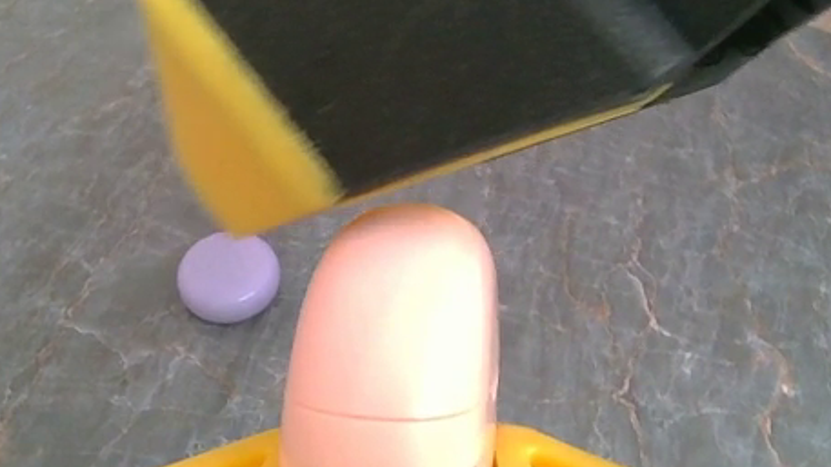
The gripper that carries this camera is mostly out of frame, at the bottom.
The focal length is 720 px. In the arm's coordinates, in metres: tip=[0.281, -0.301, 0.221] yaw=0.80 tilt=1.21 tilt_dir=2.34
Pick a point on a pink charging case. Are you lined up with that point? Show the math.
Pink charging case: at (393, 377)
Spot straight below the gripper: (394, 462)
Offset right in the image ≈ -0.001 m
Offset up in the image ≈ -0.003 m
Image right, in the arm's axes = (cos(yaw), sin(yaw)) = (cos(0.80), sin(0.80)) = (0.697, 0.717)
Image up, in the arm's axes = (-sin(yaw), cos(yaw)) = (-0.717, 0.697)
Move = offset right · image right + offset up · image up = -0.001 · (0.697, 0.717) + (-0.003) · (-0.717, 0.697) = (0.001, -0.003) m
Target = tip + move = (0.281, -0.301) + (0.001, -0.003) = (0.282, -0.304) m
Length of the move = √(0.001² + (-0.003)²) = 0.003 m
Lined up (within 0.02 m)? 0.003 < 0.02, so yes
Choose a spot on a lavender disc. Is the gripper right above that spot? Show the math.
Lavender disc: at (228, 278)
Spot straight below the gripper: (394, 462)
Offset right in the image ≈ -0.067 m
Offset up in the image ≈ 0.166 m
Image right, in the arm's axes = (cos(yaw), sin(yaw)) = (cos(0.80), sin(0.80)) = (0.697, 0.717)
Image up, in the arm's axes = (-sin(yaw), cos(yaw)) = (-0.717, 0.697)
Move = offset right · image right + offset up · image up = -0.067 · (0.697, 0.717) + 0.166 · (-0.717, 0.697) = (-0.166, 0.068) m
Target = tip + move = (0.281, -0.301) + (-0.166, 0.068) = (0.115, -0.233) m
Length of the move = √((-0.166)² + 0.068²) = 0.179 m
Lined up (within 0.02 m)? 0.179 ≥ 0.02, so no
